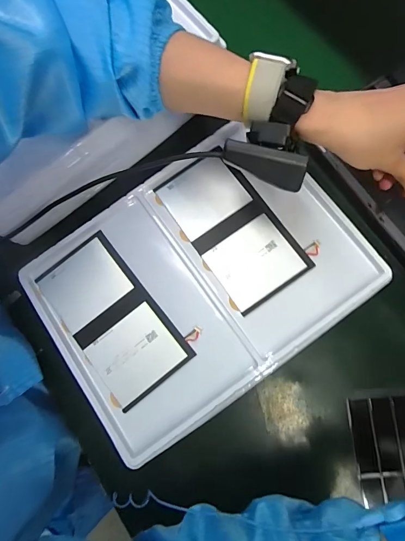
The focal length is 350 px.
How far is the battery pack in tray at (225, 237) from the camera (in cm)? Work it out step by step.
Edge pixels: (189, 167), (277, 292)
Physical size: about 16.6 cm
Apparent size = sqrt((277 - 189)^2 + (292 - 167)^2) = 153 px
Distance from the camera = focal length * physical size / apparent size = 350 * 16.6 / 153 = 38.0 cm
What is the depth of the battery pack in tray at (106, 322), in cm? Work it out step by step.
Edge pixels: (60, 260), (158, 385)
Physical size: about 17.1 cm
Apparent size = sqrt((158 - 60)^2 + (385 - 260)^2) = 159 px
Distance from the camera = focal length * physical size / apparent size = 350 * 17.1 / 159 = 37.6 cm
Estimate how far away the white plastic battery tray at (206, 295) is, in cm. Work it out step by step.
Edge pixels: (74, 378), (331, 199)
Physical size: about 33.4 cm
Apparent size = sqrt((331 - 74)^2 + (378 - 199)^2) = 313 px
Distance from the camera = focal length * physical size / apparent size = 350 * 33.4 / 313 = 37.3 cm
